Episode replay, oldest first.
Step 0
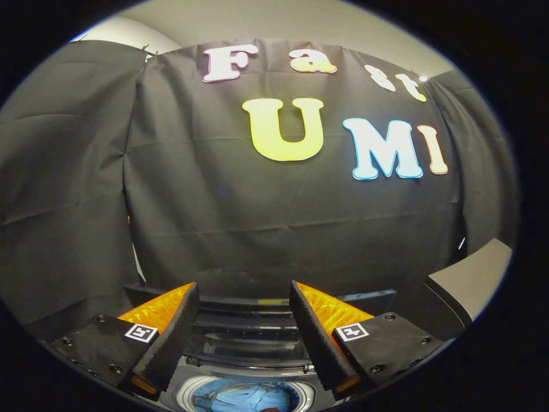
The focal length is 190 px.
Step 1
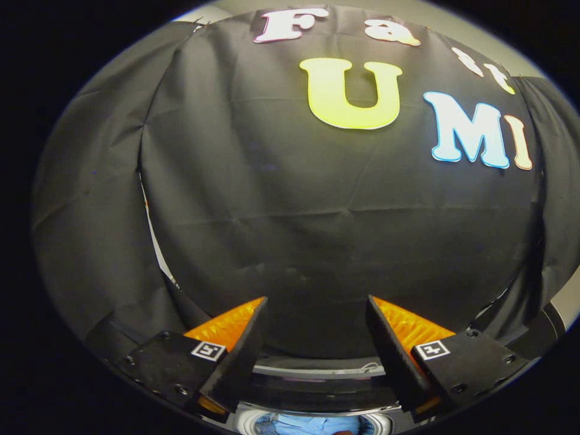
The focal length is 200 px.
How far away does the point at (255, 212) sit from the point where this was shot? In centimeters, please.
53.5 centimetres
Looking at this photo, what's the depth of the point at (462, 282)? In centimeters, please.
51.9 centimetres
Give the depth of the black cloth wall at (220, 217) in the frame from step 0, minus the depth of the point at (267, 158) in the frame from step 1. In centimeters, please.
13.6 centimetres
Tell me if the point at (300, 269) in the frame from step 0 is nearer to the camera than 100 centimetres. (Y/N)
Y
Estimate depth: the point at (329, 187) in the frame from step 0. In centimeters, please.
69.6 centimetres
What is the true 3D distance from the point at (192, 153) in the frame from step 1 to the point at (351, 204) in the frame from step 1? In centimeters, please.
47.1 centimetres
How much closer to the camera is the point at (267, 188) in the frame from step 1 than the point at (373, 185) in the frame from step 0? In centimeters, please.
16.0 centimetres
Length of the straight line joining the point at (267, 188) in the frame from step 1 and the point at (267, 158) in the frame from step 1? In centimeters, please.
9.0 centimetres
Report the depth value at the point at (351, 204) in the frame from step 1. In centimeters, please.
53.8 centimetres
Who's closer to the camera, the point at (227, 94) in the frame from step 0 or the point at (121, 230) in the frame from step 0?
the point at (121, 230) in the frame from step 0
